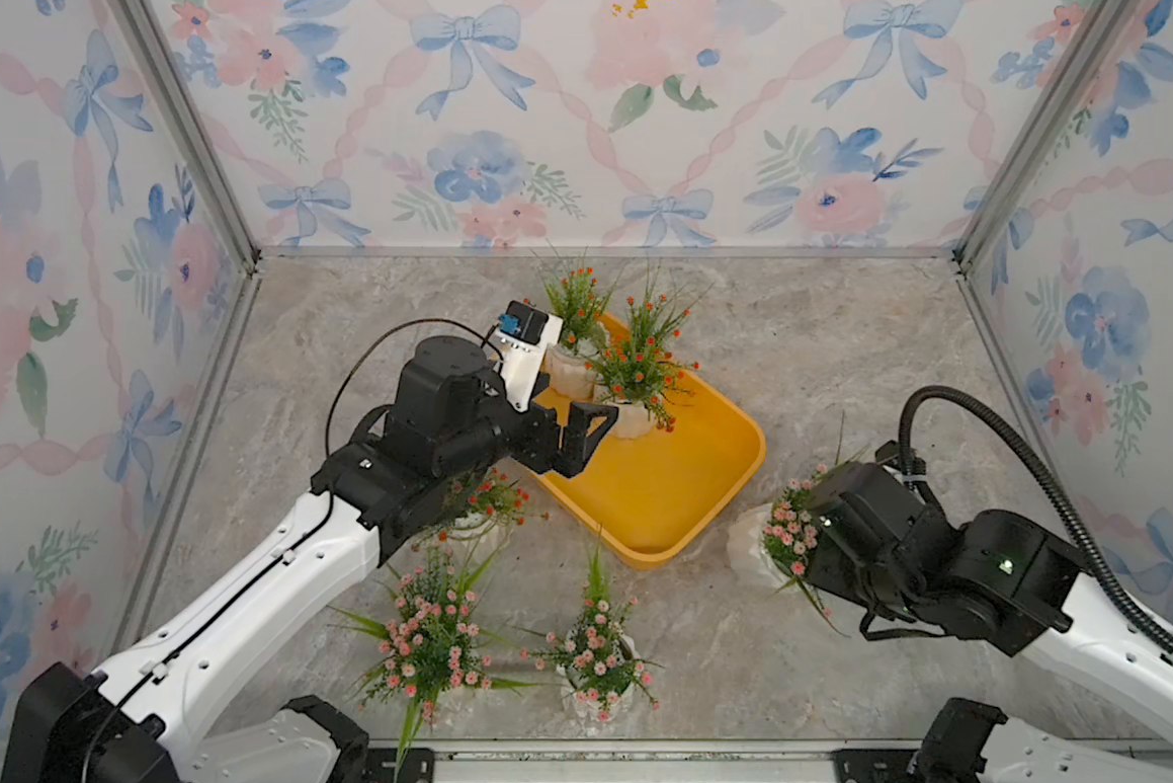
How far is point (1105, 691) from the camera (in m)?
0.467
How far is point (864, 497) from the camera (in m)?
0.551
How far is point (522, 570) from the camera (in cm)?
90.4
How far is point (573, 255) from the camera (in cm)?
123.5
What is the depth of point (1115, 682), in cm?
46.0
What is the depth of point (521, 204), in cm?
119.7
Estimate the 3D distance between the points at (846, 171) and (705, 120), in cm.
24.6
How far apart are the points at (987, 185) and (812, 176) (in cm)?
27.2
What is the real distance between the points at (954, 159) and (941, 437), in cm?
42.1
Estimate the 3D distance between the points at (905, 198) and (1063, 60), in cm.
26.9
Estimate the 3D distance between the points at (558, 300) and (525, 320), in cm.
32.0
